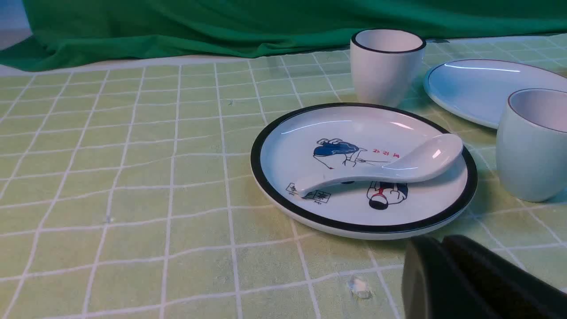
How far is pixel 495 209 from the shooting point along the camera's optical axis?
0.335 meters

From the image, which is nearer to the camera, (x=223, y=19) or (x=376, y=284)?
(x=376, y=284)

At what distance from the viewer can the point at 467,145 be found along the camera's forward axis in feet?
1.372

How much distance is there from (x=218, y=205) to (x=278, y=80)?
0.263 meters

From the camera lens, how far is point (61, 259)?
11.66 inches

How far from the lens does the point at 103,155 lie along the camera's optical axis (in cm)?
40.7

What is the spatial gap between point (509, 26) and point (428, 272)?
0.720 meters

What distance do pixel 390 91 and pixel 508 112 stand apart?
14.9cm

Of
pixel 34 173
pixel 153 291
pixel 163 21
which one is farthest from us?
pixel 163 21

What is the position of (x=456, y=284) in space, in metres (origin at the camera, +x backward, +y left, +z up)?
(-0.090, -0.038, -0.027)

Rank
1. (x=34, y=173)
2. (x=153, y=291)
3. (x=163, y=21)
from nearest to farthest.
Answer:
1. (x=153, y=291)
2. (x=34, y=173)
3. (x=163, y=21)

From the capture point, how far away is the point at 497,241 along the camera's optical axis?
30.6 centimetres

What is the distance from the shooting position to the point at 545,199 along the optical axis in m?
0.344

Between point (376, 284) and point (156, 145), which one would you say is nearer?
point (376, 284)

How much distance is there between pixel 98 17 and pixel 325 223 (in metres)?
0.486

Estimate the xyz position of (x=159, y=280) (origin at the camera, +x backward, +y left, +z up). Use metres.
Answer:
(-0.280, 0.087, -0.081)

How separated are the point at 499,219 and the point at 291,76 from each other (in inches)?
13.12

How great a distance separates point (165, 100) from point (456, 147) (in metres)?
0.346

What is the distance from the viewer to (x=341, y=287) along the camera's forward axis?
0.272 meters

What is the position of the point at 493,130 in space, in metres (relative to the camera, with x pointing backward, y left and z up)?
(-0.439, -0.229, 0.038)

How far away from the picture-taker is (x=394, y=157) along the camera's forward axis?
1.286 feet

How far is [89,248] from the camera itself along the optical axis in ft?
1.000

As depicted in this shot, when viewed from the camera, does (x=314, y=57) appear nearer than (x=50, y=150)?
No
